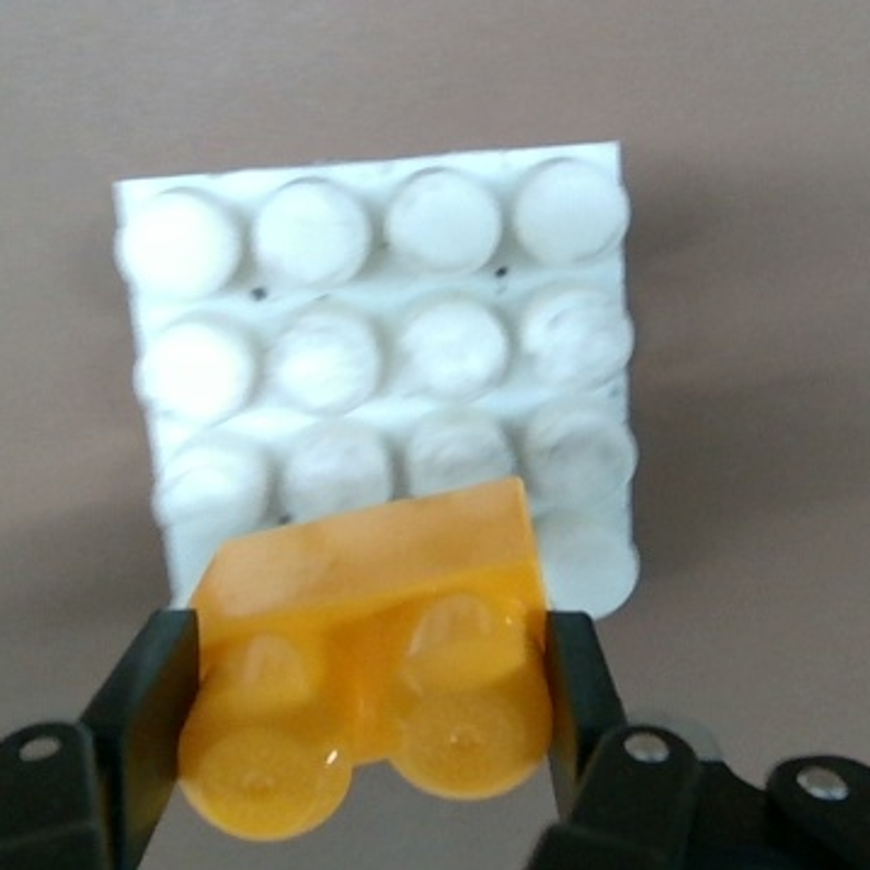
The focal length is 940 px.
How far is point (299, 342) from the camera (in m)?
0.231
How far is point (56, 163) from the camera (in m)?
0.238
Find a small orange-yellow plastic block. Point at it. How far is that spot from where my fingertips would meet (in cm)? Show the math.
Where the fingertips would meet: pixel (370, 656), depth ≈ 16.4 cm
Small orange-yellow plastic block: pixel (369, 636), depth ≈ 14.3 cm
Forward = object depth - fingertip depth = 14.3 - 16.4 = -2.1 cm
Right of the fingertips ≈ 0.1 cm
Down from the fingertips ≈ -1.1 cm
Straight-line distance = √(forward² + right² + down²) = √((-2.1)² + 0.1² + (-1.1)²) = 2.4 cm
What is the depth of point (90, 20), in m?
0.231
